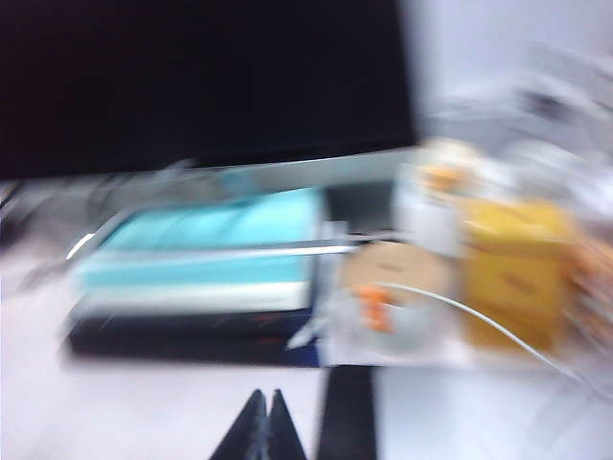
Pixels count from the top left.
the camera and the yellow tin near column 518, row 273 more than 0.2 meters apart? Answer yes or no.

Yes

